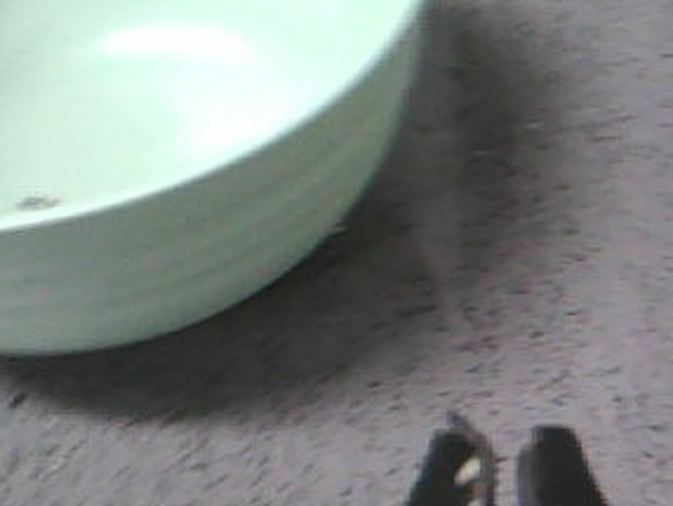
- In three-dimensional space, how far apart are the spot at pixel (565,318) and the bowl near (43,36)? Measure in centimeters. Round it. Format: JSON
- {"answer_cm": 19}
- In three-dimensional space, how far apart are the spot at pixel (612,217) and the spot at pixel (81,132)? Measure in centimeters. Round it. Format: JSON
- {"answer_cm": 16}
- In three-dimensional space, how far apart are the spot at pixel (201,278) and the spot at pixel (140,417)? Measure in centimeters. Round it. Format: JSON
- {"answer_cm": 6}
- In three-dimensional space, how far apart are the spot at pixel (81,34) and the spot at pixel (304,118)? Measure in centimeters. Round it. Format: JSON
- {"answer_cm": 17}
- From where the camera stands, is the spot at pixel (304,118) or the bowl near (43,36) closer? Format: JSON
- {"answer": "spot at pixel (304,118)"}
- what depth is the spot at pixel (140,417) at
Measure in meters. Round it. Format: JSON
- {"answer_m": 0.31}
